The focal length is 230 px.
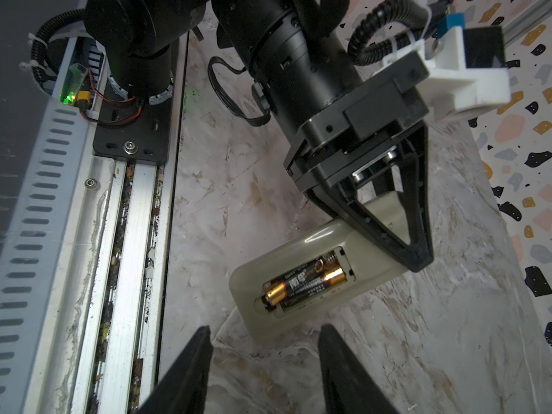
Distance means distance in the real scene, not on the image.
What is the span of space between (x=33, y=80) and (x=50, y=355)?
0.819ft

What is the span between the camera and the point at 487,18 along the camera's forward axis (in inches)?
22.30

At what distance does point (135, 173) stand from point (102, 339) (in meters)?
0.15

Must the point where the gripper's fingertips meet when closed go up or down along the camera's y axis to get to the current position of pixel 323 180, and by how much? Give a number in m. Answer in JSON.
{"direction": "up", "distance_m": 0.063}

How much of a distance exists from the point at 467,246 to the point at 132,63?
1.974 ft

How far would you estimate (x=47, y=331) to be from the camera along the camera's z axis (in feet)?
0.60

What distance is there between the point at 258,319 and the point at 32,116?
11.26 inches

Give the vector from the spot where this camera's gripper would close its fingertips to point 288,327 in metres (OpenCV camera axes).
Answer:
(0.013, 0.024, 0.059)

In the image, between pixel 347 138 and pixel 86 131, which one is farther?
pixel 86 131

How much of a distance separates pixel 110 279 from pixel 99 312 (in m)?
0.03

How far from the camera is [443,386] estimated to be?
13.48 inches

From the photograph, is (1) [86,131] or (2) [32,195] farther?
(1) [86,131]

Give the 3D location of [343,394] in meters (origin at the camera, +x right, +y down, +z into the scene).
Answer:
(0.020, 0.052, 0.071)

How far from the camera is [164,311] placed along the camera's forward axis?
0.737 feet

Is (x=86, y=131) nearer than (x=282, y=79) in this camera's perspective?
No

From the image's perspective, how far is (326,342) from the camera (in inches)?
3.38

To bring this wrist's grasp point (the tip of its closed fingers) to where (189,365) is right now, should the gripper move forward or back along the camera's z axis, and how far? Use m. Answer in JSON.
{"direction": "back", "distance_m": 0.025}

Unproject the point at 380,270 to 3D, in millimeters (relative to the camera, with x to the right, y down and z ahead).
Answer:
(66, 38, 151)

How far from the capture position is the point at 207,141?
11.69 inches

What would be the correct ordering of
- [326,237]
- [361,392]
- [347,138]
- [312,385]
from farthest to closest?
[312,385], [326,237], [347,138], [361,392]

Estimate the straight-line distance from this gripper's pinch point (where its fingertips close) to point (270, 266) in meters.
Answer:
0.06

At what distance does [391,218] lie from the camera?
5.89 inches

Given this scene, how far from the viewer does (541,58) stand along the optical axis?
21.69 inches

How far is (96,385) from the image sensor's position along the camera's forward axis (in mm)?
189

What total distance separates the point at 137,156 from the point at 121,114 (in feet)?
0.17

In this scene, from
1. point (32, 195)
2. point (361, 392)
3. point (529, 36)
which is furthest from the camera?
point (529, 36)

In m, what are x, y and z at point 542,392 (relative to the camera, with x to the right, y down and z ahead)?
(0.465, 0.303, 0.434)
